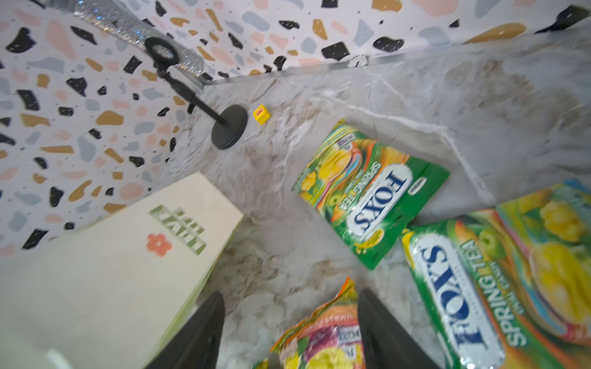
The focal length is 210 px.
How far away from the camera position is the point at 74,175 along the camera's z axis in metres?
0.558

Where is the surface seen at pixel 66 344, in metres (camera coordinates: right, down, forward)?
(-0.143, 0.097, 0.132)

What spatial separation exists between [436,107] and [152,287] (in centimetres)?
37.5

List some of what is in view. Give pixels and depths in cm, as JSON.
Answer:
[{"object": "orange-pink pouch", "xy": [323, 335], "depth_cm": 21.8}]

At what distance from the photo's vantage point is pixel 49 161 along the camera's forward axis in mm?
522

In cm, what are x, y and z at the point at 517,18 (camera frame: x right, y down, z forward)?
(28.0, -19.0, 25.5)

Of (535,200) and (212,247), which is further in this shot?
(212,247)

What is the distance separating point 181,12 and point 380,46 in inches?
17.94

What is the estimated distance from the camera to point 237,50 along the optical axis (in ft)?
1.729

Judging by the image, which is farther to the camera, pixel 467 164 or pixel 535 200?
pixel 467 164

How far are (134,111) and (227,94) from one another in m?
0.299

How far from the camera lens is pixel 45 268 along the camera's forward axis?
15.2cm

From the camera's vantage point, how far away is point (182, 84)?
413 mm

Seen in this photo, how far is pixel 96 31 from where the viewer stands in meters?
0.536

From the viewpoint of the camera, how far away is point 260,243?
1.147ft

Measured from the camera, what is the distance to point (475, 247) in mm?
180

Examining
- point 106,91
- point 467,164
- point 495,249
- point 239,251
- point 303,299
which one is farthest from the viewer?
point 106,91

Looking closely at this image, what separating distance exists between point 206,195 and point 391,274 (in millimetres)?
286
